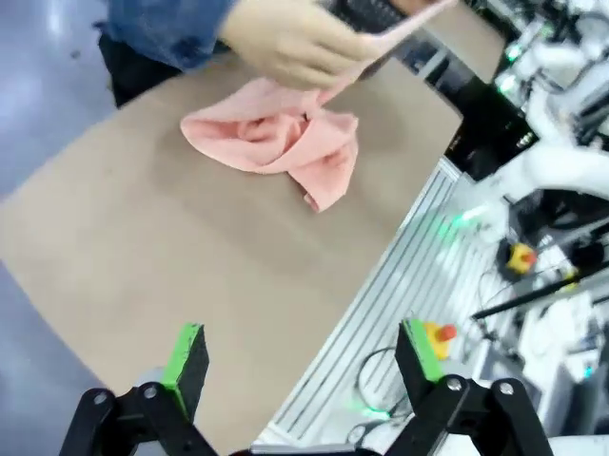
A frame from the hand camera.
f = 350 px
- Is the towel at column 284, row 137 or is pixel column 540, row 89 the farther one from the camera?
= pixel column 540, row 89
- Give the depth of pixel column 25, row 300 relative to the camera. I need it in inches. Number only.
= 44.0
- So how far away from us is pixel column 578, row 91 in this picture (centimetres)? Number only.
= 196.5
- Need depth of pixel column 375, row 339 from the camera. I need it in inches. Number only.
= 30.5
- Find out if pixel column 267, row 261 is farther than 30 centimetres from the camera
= Yes.
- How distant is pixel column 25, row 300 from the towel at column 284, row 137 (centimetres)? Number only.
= 133.8
